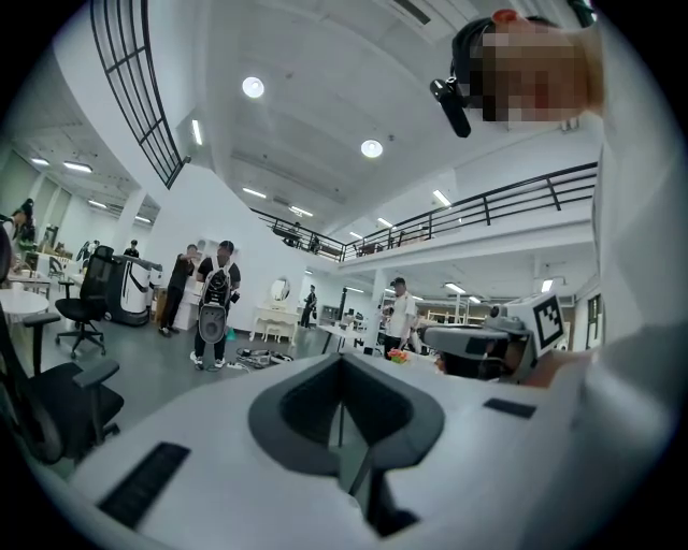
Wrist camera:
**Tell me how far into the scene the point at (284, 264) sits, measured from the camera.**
12.7 feet.

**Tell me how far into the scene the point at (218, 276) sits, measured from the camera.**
5.5 feet.

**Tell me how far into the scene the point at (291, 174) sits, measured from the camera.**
19.4 feet.

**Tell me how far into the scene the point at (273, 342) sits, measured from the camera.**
10.9 feet.

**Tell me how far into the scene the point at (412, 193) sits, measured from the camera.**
17.3 feet.

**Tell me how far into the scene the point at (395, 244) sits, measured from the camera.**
16.2 feet.

